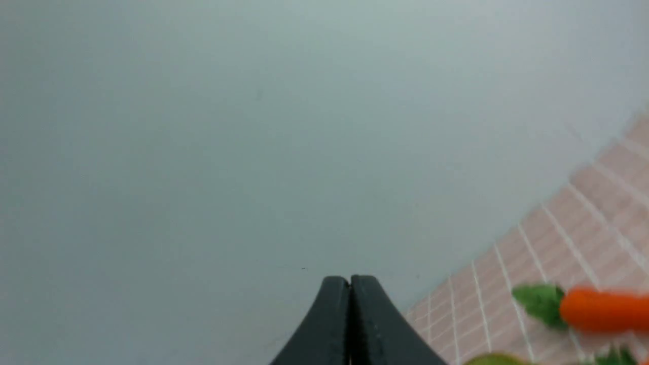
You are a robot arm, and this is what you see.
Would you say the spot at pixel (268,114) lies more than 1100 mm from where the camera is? No
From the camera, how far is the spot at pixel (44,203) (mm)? The spot at pixel (44,203) sits about 547 mm away.
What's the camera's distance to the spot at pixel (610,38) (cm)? It's 50.4 cm away.
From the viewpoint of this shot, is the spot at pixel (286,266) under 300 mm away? No
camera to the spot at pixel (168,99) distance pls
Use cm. Roughly 52.2 cm from the viewpoint.
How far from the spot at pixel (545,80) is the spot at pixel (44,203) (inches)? Somewhere around 23.5 in.
